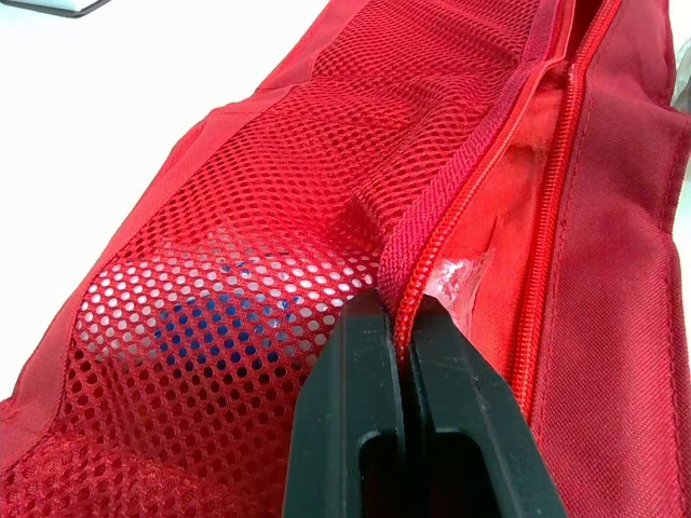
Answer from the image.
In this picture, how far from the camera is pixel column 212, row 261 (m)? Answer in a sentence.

The depth of pixel column 212, row 261 is 0.107m.

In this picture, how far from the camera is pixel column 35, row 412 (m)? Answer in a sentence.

The depth of pixel column 35, row 412 is 0.103m.

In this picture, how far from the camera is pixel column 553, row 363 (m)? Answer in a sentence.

The depth of pixel column 553, row 363 is 0.113m.

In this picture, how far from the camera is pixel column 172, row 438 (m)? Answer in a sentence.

The depth of pixel column 172, row 438 is 0.092m.

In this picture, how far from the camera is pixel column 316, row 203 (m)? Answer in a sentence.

The depth of pixel column 316, row 203 is 0.123m.

